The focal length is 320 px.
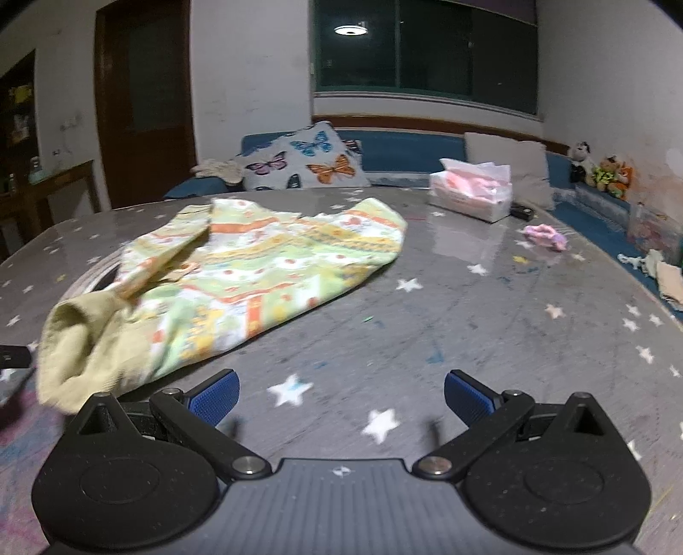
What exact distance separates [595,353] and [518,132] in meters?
2.752

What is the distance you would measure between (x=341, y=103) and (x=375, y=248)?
7.469 feet

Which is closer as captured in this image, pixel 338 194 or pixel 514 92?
pixel 338 194

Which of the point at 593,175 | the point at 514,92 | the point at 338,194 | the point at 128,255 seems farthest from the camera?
the point at 514,92

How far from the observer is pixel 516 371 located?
0.195 metres

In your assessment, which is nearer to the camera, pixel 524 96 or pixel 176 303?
pixel 176 303

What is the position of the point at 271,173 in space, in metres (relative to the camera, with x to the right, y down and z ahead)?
(-0.352, -0.611, 1.488)

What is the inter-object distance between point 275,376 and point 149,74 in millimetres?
2640

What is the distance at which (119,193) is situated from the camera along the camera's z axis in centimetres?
201.4

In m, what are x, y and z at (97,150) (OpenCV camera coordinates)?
(-1.895, -1.127, 1.723)

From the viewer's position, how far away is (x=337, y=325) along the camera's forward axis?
243 millimetres

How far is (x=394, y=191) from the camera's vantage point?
587 millimetres

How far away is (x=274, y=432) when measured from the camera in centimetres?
16.3

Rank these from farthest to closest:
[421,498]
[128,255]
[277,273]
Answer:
[128,255]
[277,273]
[421,498]

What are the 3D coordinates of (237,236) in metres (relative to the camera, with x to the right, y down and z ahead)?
(-0.122, -0.069, 0.354)

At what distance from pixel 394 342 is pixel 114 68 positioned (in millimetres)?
2806

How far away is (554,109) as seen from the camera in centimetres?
196.1

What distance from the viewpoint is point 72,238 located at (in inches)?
18.49

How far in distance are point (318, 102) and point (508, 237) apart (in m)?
2.240

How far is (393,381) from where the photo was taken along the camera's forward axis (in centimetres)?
19.4

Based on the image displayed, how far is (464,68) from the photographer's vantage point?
82.79 inches

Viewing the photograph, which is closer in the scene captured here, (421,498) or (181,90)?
(421,498)

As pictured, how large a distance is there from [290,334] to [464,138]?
1.964 metres
